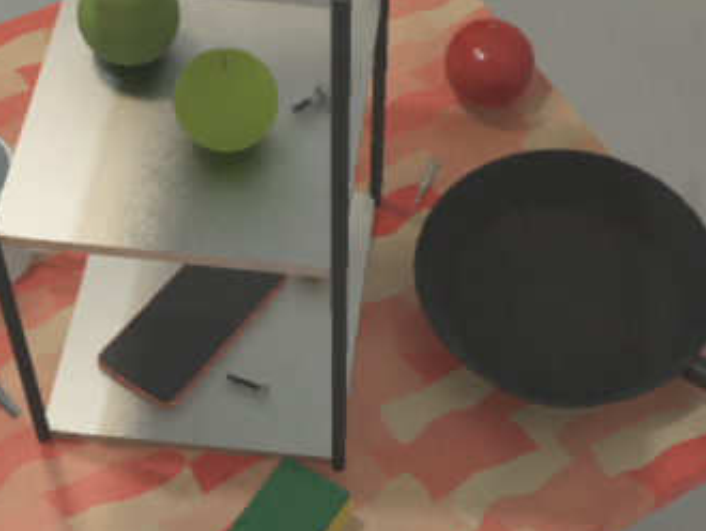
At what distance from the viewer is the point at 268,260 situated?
40.85 inches

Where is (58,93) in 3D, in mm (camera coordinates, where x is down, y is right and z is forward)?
(-113, -192, 1113)

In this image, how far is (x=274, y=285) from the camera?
1.307 meters

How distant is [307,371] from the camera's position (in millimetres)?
1273

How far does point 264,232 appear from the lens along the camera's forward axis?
105.0cm

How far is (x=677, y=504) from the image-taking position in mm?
1851

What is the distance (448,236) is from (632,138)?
0.335 metres

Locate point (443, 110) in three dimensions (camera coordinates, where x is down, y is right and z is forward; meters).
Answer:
(-0.133, 0.078, 1.435)

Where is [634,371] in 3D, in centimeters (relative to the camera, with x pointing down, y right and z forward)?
(8.2, 21.6, 128.2)

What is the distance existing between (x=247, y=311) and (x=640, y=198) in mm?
330

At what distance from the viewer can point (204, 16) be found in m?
1.154

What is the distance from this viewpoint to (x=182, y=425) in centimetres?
124.6

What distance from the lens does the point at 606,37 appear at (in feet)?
5.089

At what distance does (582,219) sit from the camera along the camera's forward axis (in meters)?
1.364
